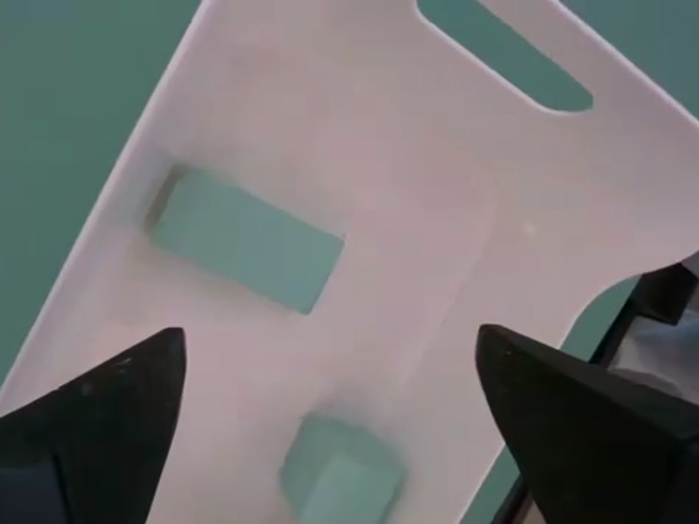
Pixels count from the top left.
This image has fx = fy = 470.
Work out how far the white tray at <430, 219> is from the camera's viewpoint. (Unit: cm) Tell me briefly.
Looks like 19.2 cm.

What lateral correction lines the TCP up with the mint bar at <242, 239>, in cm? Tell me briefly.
Roughly 2.6 cm left.

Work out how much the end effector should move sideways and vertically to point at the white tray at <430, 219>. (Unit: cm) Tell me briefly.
Needs 4.8 cm right and 0.8 cm up to point at the white tray at <430, 219>.

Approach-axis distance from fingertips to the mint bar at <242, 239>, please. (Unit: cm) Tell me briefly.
About 6.5 cm along the axis.

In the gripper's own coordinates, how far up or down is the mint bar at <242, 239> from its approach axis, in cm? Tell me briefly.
I'd say 0.7 cm up.

